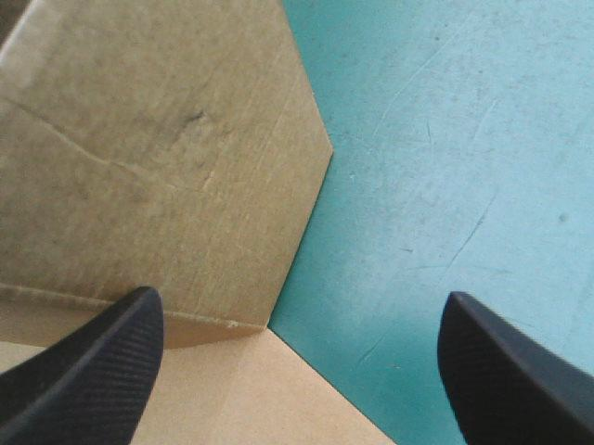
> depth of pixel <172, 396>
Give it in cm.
Its depth is about 24 centimetres.
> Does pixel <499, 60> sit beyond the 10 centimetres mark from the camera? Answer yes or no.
Yes.
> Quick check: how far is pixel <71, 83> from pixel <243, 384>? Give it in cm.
About 19 centimetres, straight-line.
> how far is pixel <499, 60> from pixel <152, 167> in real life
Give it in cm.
They're about 21 centimetres apart.
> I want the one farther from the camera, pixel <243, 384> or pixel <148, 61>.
That would be pixel <243, 384>.
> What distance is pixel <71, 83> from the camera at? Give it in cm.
Approximately 9 centimetres.
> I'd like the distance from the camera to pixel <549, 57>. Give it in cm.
The camera is 24 centimetres from pixel <549, 57>.
